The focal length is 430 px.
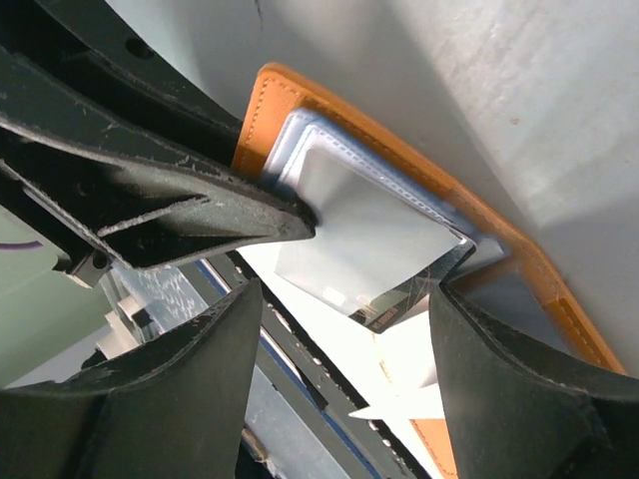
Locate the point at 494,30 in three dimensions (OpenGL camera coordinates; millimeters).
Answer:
(39, 46, -92)

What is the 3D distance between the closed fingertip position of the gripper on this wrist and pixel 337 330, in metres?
0.10

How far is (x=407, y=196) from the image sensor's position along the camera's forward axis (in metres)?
0.12

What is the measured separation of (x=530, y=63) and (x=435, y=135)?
1.30 inches

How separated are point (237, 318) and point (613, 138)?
9.8 centimetres

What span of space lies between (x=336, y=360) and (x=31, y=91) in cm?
20.0

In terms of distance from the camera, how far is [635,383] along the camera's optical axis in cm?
6.4

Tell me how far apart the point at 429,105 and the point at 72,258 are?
14.1 cm

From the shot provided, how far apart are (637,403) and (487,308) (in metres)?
0.09

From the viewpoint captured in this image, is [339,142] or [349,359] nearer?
[339,142]

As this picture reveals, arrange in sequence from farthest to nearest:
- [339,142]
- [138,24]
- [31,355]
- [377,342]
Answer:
[31,355] > [138,24] > [377,342] > [339,142]

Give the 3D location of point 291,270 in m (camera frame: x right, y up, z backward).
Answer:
(-0.011, -0.013, -0.180)

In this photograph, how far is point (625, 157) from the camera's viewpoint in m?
0.09

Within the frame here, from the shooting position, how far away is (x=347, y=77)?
13.2cm

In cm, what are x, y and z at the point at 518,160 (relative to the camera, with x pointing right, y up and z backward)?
(5.0, 2.0, -10.4)

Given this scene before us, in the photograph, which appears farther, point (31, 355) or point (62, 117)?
point (31, 355)

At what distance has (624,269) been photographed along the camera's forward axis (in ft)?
0.32

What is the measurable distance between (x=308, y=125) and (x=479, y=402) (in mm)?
80

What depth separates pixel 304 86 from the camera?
0.11 metres

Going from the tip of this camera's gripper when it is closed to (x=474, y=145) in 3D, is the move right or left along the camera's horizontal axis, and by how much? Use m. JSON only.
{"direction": "right", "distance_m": 0.032}

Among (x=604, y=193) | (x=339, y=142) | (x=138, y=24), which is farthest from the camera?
(x=138, y=24)

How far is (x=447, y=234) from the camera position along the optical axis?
120 mm

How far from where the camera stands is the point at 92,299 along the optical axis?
1.81 meters

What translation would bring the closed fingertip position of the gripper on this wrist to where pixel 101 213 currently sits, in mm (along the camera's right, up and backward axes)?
(-86, 26, -9)

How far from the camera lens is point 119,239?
0.17 m

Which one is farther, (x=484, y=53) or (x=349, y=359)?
(x=349, y=359)

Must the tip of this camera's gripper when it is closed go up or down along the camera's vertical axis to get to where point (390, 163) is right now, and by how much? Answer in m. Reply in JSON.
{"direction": "up", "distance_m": 0.038}
